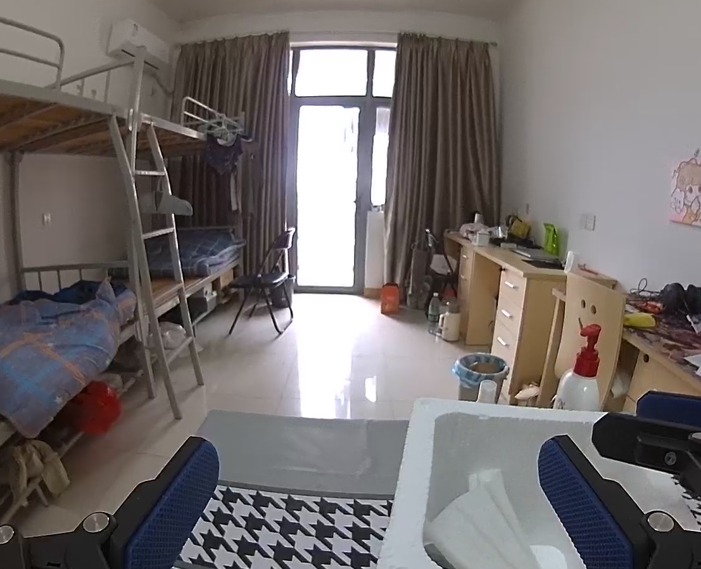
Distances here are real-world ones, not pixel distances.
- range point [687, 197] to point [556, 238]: 124.4cm
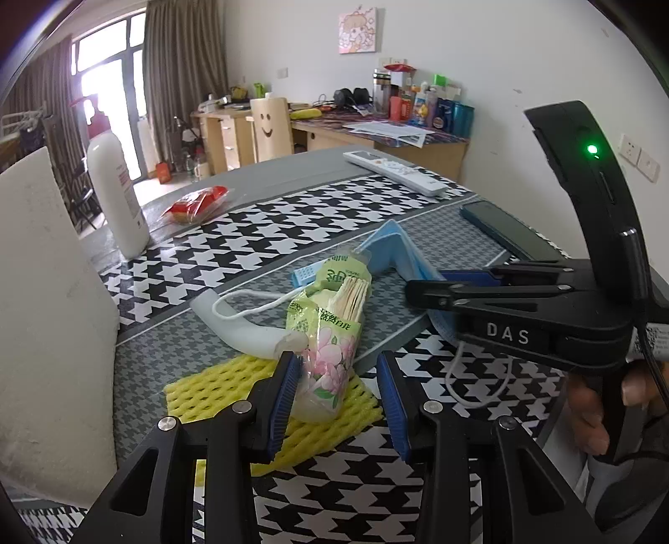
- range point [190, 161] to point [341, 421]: 299.4cm
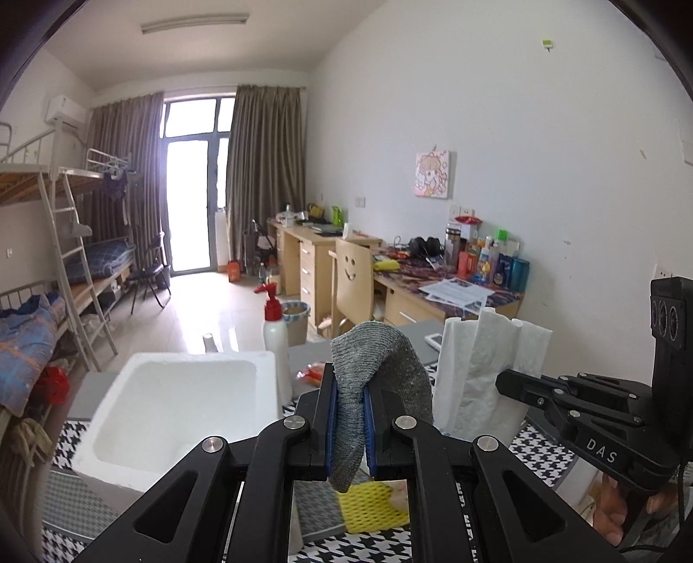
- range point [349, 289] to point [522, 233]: 91.7cm
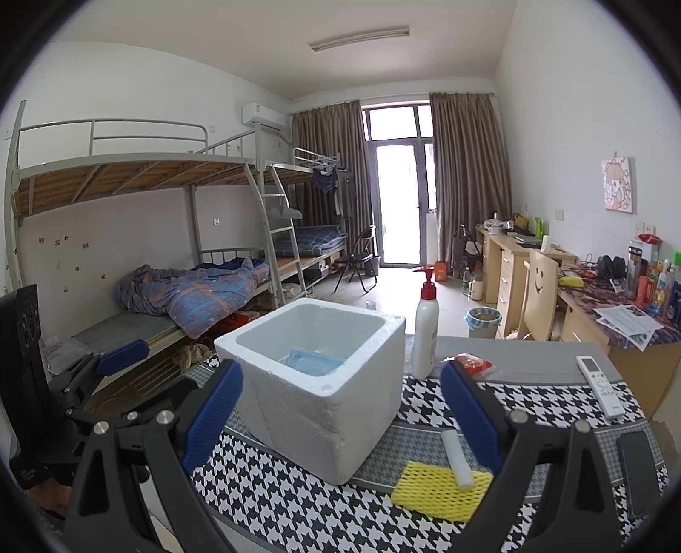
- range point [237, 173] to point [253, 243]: 135.0cm
